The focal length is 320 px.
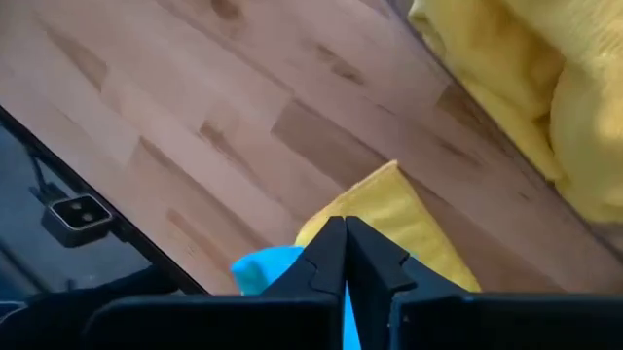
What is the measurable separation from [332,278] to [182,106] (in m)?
0.299

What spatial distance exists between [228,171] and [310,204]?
8.8cm

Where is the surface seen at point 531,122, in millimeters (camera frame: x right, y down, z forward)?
(149, -38, 219)

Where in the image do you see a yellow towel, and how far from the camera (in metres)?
[395,214], 0.266 metres

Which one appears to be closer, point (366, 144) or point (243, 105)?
point (366, 144)

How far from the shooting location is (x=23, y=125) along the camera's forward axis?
383mm

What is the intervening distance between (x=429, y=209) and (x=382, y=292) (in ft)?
0.699

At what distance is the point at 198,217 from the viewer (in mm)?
328

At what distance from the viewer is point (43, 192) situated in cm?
33.9

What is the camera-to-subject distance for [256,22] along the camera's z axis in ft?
0.916

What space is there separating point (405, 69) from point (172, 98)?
0.225 m

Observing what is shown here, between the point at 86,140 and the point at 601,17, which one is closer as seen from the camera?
the point at 601,17

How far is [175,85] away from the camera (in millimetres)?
312

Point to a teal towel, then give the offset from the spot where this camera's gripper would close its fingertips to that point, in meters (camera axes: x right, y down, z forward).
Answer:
(265, 274), offset (-0.052, 0.060, 0.141)

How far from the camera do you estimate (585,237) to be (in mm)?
233

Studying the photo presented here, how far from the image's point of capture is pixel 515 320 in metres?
0.034

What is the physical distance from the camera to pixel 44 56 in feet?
1.168

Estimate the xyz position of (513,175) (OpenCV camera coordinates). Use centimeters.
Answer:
(15.0, -0.1, 24.0)
